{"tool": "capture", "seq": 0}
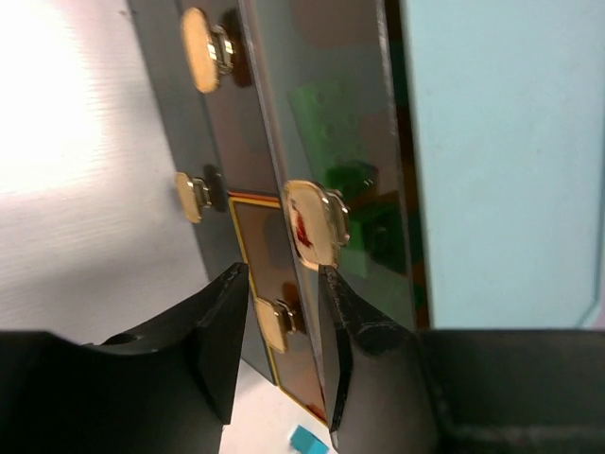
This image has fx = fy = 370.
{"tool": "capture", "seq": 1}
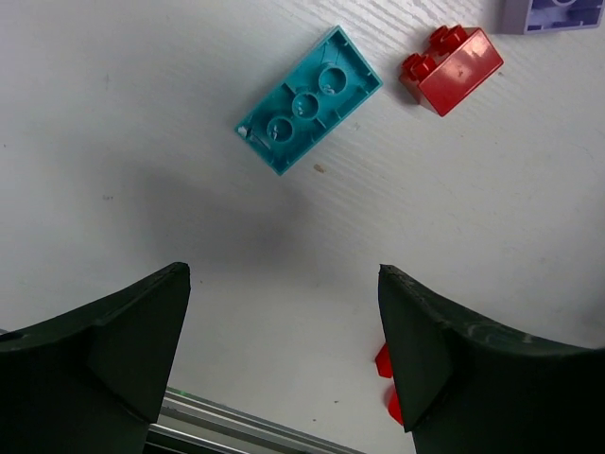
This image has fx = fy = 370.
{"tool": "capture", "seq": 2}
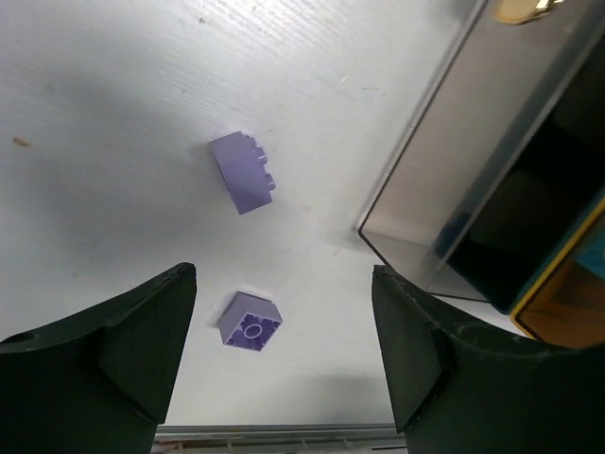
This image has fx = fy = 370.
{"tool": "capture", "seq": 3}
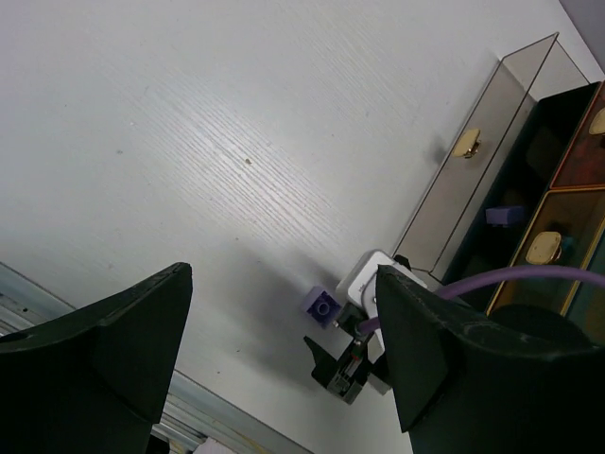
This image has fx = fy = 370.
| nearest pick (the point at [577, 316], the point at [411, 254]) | The point at [577, 316]. |
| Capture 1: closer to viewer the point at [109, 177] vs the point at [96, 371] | The point at [96, 371]. |
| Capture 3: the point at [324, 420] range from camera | 42.5 centimeters. |
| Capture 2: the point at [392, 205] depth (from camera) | 27.3 centimeters. |
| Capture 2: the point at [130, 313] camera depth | 9.2 centimeters. |
